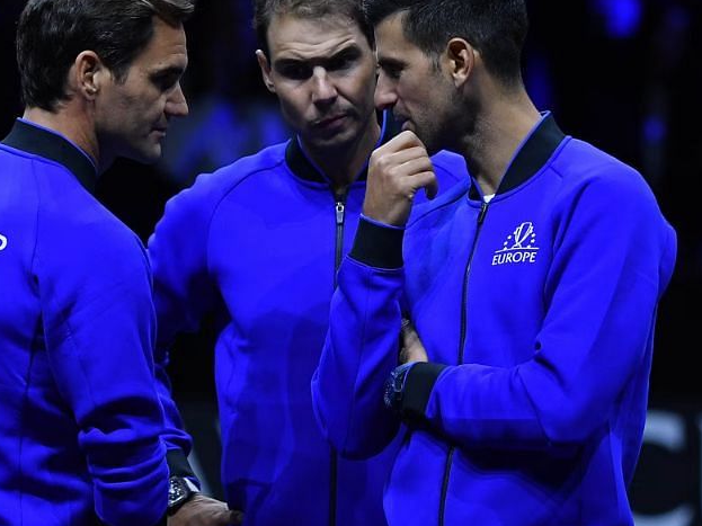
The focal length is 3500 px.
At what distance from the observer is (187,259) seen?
733 cm

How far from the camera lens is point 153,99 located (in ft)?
20.2

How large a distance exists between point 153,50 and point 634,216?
0.99 metres

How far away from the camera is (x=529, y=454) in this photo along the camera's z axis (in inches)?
223

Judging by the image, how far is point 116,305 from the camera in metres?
5.68

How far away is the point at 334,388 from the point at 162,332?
1.46 m

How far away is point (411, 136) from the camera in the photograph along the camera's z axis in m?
6.02

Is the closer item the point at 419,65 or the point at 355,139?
the point at 419,65

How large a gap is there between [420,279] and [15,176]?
75cm

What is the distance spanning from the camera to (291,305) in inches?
276

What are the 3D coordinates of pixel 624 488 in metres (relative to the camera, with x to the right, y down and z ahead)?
(0.45, 0.37, 5.76)

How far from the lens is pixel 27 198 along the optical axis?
19.0ft

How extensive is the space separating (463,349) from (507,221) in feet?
0.76

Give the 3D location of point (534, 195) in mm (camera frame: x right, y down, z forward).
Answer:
(306, -113, 5830)

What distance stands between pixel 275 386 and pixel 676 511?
28.0ft

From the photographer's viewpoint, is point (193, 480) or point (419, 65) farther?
point (193, 480)

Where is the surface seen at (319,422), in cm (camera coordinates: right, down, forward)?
(-6, 28, 623)

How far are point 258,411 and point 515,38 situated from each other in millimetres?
1284

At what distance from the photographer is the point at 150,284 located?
5.86 m

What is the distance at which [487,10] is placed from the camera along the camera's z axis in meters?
5.98
